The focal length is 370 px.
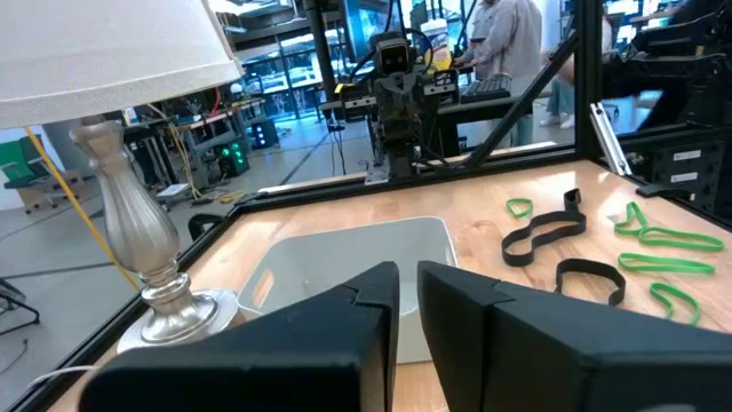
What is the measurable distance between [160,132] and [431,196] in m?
4.025

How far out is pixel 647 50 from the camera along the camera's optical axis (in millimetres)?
782

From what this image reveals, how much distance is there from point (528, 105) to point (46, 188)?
5828 mm

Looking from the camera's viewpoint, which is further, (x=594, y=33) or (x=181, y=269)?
(x=594, y=33)

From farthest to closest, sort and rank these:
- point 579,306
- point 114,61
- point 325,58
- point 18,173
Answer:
point 18,173 > point 325,58 > point 114,61 > point 579,306

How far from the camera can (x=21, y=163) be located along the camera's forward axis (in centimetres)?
441.7

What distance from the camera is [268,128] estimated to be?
4.523 meters

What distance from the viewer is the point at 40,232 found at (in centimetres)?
407.6

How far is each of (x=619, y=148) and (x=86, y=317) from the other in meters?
2.747

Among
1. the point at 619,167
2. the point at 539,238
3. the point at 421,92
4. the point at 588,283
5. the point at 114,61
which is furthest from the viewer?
the point at 619,167

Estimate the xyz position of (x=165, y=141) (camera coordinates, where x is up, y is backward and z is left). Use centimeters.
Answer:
(74.0, -397.2, 220.0)

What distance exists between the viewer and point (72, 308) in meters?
2.337

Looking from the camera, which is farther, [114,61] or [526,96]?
[526,96]

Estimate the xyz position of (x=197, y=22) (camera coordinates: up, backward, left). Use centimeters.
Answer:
(15.1, -29.5, 13.8)

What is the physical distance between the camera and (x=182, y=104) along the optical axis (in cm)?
404.0

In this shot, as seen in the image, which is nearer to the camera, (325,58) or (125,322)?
(125,322)

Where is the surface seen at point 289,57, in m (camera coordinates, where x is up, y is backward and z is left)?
(1.794, -4.354, 0.933)

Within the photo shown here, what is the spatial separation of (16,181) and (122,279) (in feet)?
10.504

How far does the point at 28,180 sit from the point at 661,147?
19.735 feet

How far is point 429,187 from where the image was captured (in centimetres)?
74.5

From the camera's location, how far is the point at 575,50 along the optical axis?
65.3cm

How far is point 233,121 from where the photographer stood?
14.460ft

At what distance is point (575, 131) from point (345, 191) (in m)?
0.467
